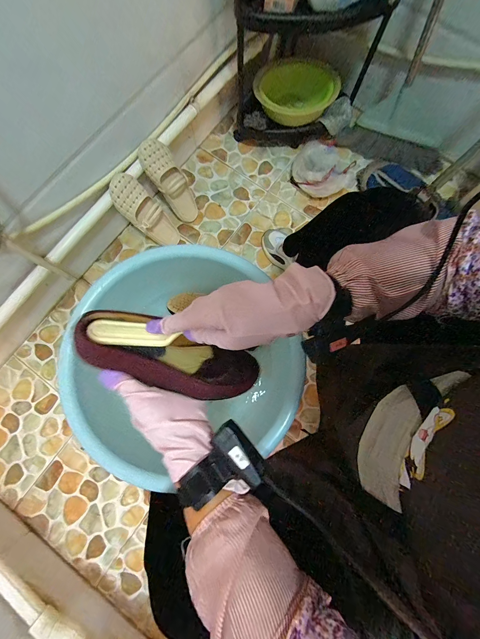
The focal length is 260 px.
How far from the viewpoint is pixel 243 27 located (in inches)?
22.18

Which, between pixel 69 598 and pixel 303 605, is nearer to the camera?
pixel 303 605

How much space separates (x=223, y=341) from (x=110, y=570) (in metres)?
0.801

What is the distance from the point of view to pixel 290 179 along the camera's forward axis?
2.762ft

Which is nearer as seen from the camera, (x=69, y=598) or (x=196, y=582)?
(x=196, y=582)

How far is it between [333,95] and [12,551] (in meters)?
1.462

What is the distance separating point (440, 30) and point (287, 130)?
1.258 ft

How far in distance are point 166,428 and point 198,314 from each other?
0.440ft

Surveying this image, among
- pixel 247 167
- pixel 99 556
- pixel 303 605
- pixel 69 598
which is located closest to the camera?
pixel 303 605

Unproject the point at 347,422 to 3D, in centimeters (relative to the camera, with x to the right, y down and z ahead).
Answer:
(16.6, 16.0, 40.4)

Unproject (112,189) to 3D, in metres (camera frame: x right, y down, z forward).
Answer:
(-0.320, -0.325, 0.656)

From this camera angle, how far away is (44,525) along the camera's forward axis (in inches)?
27.77

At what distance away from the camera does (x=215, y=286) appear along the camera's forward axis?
2.008 ft

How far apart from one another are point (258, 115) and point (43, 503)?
4.086 feet

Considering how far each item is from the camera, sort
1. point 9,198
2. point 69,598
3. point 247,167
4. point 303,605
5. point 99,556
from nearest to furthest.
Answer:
point 303,605, point 9,198, point 69,598, point 99,556, point 247,167

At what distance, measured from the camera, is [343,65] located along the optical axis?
0.652 meters

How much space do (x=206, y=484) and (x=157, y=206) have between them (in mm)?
686

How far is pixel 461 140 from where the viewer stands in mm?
694

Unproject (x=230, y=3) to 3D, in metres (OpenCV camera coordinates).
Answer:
(-0.019, -0.645, 0.533)

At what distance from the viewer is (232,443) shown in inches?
10.97

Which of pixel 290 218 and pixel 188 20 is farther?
pixel 290 218

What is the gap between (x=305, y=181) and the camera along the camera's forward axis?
0.802m

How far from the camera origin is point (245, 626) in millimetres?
211
